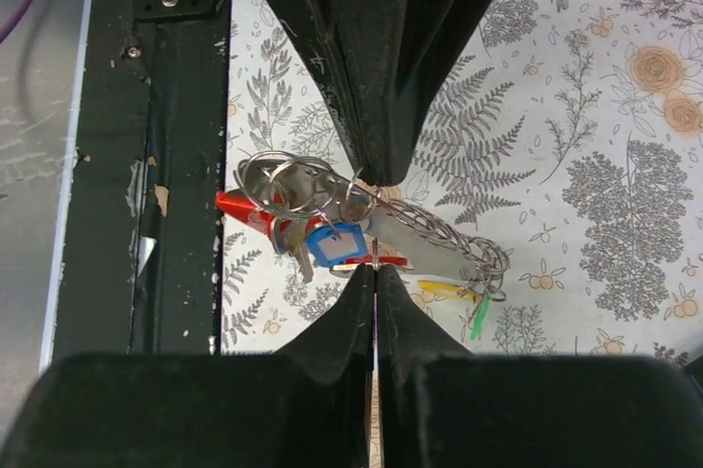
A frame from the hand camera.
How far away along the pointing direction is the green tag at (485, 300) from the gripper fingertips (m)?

Around 0.077 m forward.

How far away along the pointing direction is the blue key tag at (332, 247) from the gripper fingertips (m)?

Around 0.013 m forward.

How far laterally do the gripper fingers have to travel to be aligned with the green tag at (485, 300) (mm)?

Roughly 74 mm to the right for the green tag at (485, 300).

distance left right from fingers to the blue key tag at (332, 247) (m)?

Close to 0.015 m to the left.

